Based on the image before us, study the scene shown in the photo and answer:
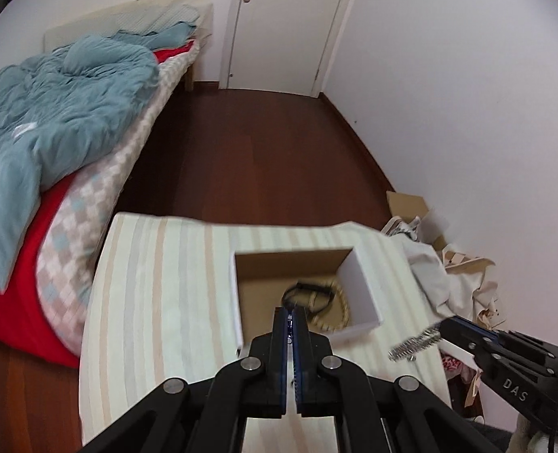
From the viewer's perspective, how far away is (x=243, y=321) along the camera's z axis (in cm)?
32.2

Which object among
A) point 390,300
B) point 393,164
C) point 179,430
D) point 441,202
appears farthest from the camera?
point 393,164

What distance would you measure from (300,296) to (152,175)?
1061 mm

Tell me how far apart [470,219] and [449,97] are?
56.0 centimetres

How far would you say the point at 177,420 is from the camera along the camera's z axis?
49mm

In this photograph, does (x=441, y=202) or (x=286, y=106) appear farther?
(x=286, y=106)

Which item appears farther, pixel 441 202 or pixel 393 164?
pixel 393 164

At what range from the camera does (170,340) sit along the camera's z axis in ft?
0.930

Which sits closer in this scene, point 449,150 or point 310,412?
point 310,412

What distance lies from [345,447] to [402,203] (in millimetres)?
1067

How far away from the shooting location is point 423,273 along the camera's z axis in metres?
0.729

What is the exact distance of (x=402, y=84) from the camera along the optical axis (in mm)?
1108

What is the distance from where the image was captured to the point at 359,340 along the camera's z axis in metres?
0.331

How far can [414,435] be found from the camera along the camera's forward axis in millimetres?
39

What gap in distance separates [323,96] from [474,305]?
2.170 metres

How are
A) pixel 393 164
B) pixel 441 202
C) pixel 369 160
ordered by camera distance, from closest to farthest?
pixel 441 202, pixel 393 164, pixel 369 160

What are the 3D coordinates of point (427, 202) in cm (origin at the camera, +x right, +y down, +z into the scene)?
(70.1, -12.8, 102.3)

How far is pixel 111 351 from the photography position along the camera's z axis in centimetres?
24.9

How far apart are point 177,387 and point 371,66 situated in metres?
1.855

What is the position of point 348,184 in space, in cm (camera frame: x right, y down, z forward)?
(39.4, -24.4, 135.6)

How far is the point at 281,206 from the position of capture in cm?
112.8

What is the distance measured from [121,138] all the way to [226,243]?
1.456ft

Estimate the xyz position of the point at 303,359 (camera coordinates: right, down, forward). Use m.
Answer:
(0.008, 0.047, 0.079)
